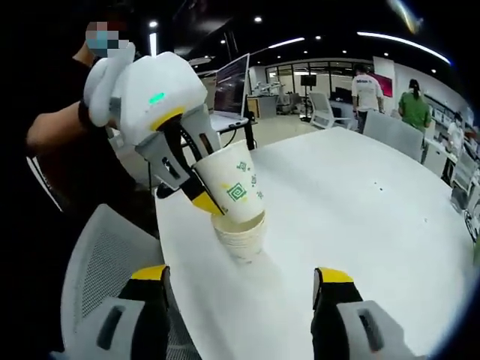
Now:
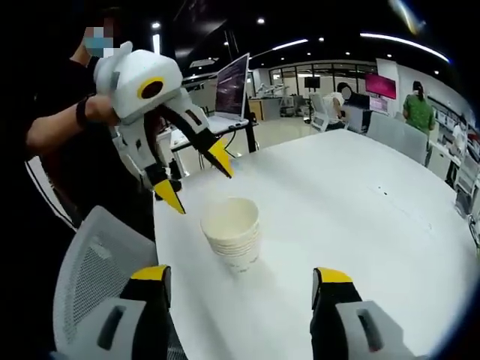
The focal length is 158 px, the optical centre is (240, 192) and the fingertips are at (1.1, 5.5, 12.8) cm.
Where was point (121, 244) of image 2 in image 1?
[126, 241]
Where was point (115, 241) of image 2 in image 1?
[120, 238]
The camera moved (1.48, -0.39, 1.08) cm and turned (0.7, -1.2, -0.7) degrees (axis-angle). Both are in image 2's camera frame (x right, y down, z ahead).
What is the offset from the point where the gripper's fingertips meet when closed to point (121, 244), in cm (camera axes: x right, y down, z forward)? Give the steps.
Match in image 1: (126, 241)
Lens distortion: too large to triangulate
Depth: about 23.0 cm
Right of the camera: about -23.3 cm
Down from the camera: about 10.3 cm
From the fingertips = (right, down, depth) - fingertips = (-23.3, 10.3, 23.0) - (1.1, 5.5, 12.8) = (-24.4, 4.8, 10.2) cm
Is that point where the fingertips would close? no
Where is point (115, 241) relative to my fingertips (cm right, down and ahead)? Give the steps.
Match in image 1: (120, 238)
Lens distortion: too large to triangulate
Depth: about 21.9 cm
Right of the camera: about -23.9 cm
Down from the camera: about 9.5 cm
From the fingertips = (right, down, depth) - fingertips = (-23.9, 9.5, 21.9) - (1.1, 5.5, 12.8) = (-25.0, 4.0, 9.1) cm
Is that point where the fingertips would close? no
